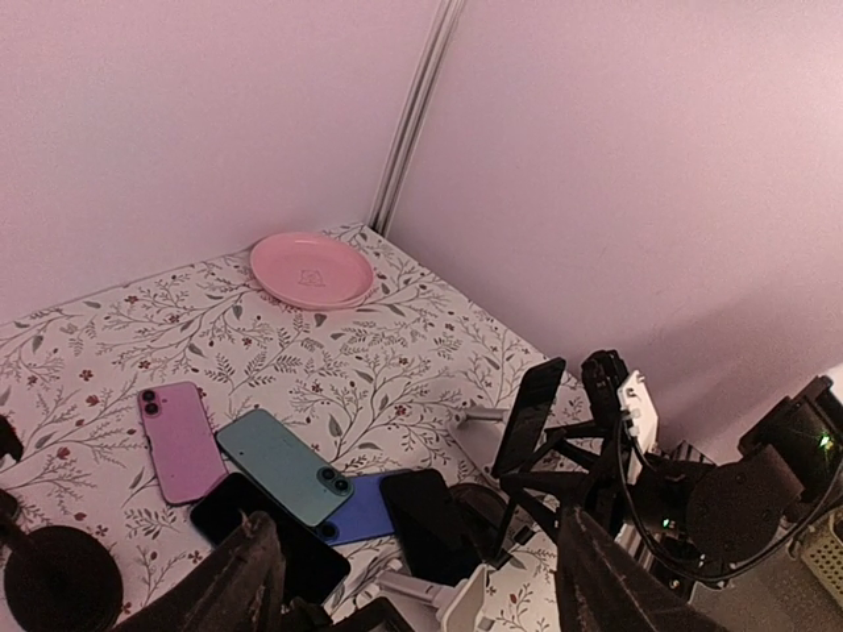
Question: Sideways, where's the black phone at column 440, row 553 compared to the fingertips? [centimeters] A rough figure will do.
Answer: 2 to the right

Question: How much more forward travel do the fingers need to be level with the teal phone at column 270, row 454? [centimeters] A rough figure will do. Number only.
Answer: 26

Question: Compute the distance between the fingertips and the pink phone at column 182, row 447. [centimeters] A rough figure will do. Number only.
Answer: 39

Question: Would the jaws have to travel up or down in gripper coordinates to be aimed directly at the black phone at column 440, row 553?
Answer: down

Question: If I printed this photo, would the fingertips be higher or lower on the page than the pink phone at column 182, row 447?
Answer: Lower

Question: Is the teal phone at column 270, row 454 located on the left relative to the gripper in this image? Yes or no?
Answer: Yes

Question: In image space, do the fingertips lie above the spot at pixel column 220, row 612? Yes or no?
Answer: Yes

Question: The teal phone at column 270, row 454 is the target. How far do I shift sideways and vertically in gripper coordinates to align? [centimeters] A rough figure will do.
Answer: 15 to the left / 23 down

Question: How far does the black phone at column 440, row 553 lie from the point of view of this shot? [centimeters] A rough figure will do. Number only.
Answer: 39

